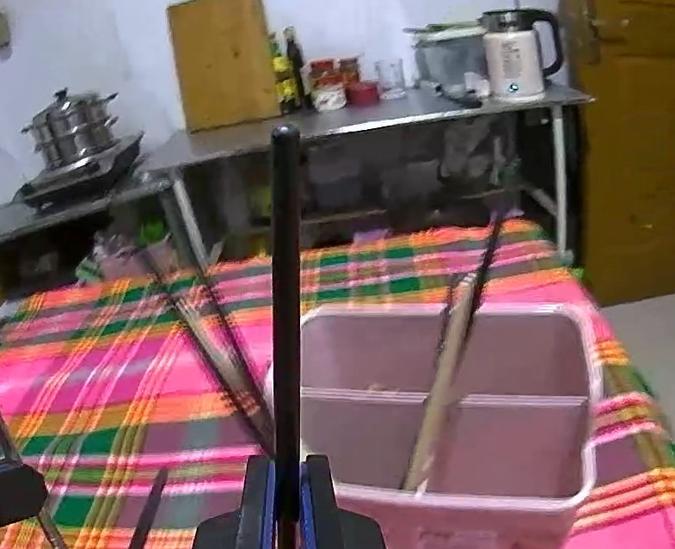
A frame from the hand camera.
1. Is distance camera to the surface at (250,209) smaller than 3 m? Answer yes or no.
yes
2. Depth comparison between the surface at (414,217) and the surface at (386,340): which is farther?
The surface at (414,217) is deeper.
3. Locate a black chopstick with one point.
(285,278)
